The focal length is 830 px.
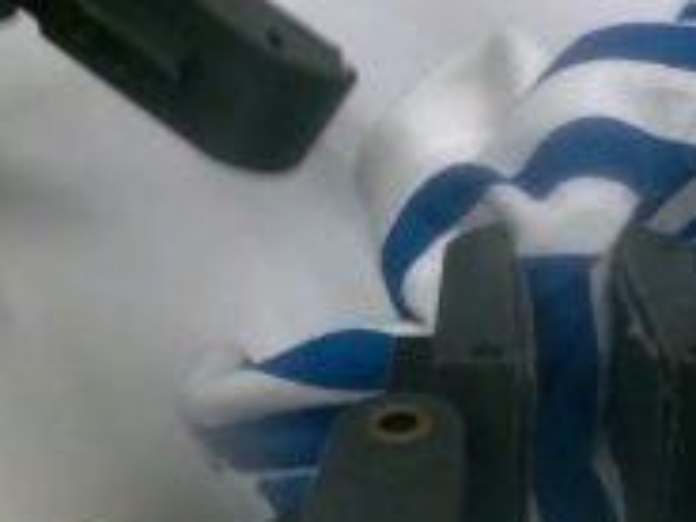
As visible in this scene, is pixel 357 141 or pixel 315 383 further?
pixel 357 141

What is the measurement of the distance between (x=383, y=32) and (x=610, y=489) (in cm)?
21.0

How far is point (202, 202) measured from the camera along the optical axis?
21.9 cm

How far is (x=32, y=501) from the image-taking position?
0.165 metres

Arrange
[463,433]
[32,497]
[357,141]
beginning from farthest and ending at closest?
[357,141] > [32,497] > [463,433]

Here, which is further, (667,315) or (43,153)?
(43,153)

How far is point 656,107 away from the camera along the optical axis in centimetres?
10.3

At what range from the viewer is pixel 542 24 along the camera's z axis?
27.2cm

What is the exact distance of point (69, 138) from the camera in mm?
242

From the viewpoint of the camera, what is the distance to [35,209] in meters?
0.222

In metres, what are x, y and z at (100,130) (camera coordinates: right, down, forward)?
(-0.067, -0.037, 0.244)

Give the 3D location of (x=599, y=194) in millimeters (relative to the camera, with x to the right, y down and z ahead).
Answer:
(32, -8, 102)

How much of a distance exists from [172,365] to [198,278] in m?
0.025

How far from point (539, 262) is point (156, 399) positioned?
10.3 cm

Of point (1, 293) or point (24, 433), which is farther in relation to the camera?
point (1, 293)

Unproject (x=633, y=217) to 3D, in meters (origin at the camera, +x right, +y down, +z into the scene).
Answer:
(0.037, -0.006, 0.101)

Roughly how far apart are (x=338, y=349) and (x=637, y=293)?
35mm

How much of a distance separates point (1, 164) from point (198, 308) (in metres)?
0.081

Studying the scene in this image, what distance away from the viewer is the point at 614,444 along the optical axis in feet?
0.292

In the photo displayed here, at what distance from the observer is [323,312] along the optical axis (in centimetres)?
18.8

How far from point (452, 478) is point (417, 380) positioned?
22 millimetres

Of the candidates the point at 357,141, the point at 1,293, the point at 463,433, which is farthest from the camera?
the point at 357,141

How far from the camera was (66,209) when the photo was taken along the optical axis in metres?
0.221
